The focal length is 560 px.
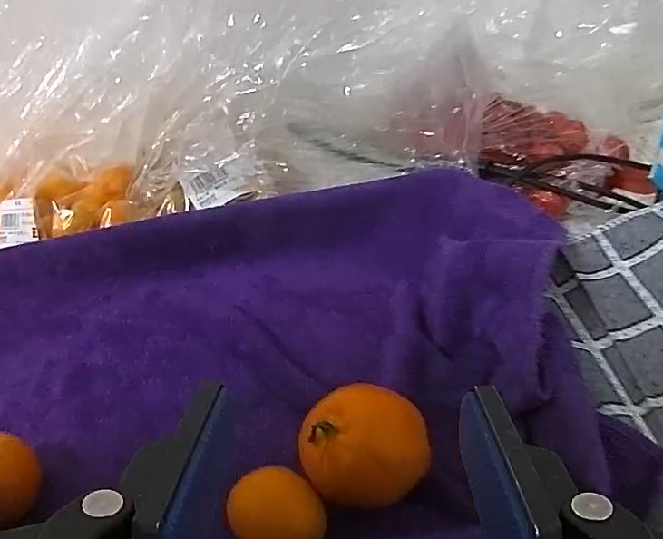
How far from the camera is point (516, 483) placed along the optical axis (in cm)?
8.2

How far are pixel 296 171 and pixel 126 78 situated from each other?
0.145 meters

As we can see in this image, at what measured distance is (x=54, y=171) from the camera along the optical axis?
0.365m

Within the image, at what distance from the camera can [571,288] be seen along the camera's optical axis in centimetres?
25.7

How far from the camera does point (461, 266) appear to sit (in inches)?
9.18

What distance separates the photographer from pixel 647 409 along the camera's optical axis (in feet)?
0.640

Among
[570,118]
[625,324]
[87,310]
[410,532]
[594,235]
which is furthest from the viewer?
[570,118]

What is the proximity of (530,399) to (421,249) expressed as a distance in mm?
120

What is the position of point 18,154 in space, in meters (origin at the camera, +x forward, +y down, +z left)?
(0.360, -0.083, 0.231)

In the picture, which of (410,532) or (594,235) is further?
(594,235)

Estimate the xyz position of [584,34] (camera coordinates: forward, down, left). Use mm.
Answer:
(342, -166, -178)

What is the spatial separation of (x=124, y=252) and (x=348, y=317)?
13.8cm

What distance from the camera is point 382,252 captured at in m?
0.293

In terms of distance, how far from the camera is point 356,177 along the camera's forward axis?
0.330 metres

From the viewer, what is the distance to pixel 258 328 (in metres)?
0.266

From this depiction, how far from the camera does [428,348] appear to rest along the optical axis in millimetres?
234

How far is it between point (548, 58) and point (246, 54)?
213 mm

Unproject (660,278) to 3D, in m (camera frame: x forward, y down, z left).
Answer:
(0.241, 0.005, -0.161)

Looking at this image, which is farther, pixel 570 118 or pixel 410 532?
pixel 570 118

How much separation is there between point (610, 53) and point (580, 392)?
282 millimetres

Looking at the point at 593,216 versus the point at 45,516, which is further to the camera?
the point at 593,216

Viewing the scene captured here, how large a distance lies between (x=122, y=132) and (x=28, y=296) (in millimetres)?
132

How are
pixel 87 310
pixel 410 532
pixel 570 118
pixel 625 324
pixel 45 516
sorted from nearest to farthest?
pixel 410 532
pixel 45 516
pixel 625 324
pixel 87 310
pixel 570 118
